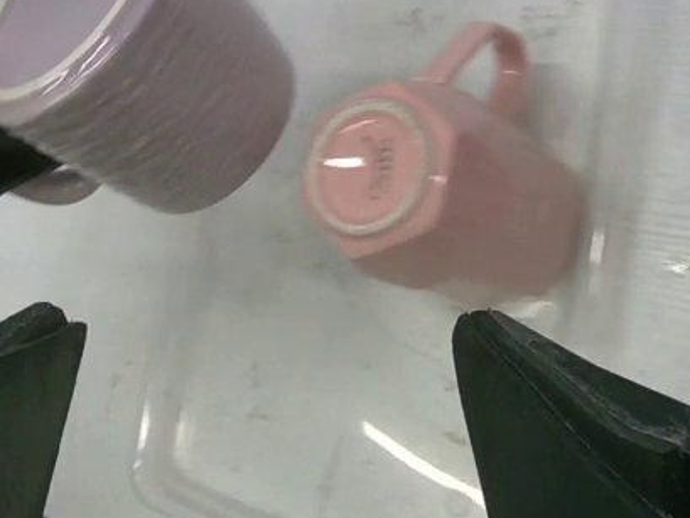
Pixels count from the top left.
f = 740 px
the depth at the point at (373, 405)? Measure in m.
0.363

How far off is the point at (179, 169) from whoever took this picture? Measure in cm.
26.4

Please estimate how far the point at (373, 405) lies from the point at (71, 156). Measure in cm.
19.2

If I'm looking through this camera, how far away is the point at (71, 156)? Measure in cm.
24.8

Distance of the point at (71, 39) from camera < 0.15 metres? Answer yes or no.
no

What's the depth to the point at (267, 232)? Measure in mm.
415

